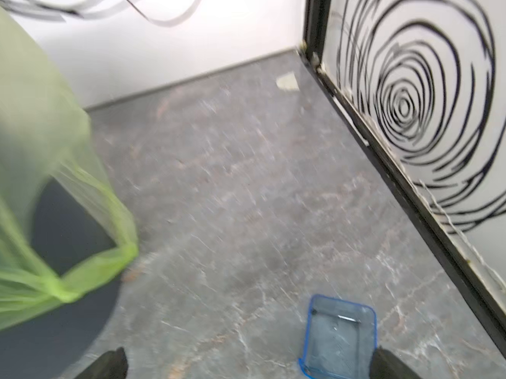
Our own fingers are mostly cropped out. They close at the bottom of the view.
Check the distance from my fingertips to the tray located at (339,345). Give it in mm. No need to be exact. 149 mm
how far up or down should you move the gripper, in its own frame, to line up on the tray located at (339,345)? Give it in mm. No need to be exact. down: 97 mm
